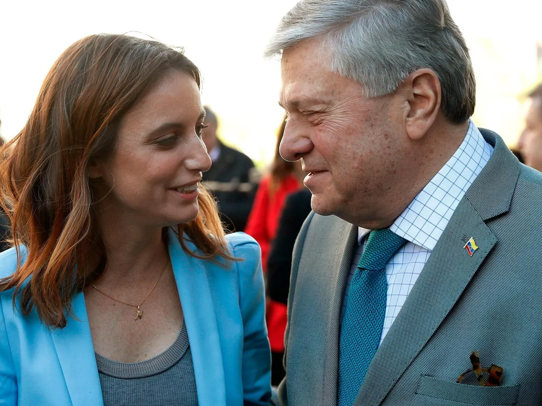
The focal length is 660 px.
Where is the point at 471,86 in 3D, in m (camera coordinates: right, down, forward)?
(0.60, -0.35, 2.02)

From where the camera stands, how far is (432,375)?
1701mm

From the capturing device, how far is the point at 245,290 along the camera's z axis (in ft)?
7.88

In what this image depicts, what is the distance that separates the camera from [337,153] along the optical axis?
1922 millimetres

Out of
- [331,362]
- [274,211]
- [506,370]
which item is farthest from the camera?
[274,211]

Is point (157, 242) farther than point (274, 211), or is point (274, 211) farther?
point (274, 211)

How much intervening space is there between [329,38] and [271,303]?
2793 mm

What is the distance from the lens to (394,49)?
189 centimetres

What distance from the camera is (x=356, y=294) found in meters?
1.98

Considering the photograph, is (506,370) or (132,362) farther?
(132,362)

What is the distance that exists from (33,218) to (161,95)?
60 centimetres

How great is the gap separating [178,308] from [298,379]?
1.61 feet

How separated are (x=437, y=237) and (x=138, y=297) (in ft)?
3.40

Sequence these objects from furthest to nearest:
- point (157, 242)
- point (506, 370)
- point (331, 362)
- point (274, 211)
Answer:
point (274, 211) > point (157, 242) > point (331, 362) > point (506, 370)

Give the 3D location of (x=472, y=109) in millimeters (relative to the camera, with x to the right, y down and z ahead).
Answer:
(602, -280, 2006)

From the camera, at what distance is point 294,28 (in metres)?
1.97

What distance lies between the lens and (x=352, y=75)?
1.89 m

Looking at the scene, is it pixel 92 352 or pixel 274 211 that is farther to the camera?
pixel 274 211

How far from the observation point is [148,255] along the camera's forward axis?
7.70ft

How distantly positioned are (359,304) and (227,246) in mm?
675

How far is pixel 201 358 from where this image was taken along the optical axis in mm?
2153

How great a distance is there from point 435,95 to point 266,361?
115cm

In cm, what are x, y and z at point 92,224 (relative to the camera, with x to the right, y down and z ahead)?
(-60, 7, 223)
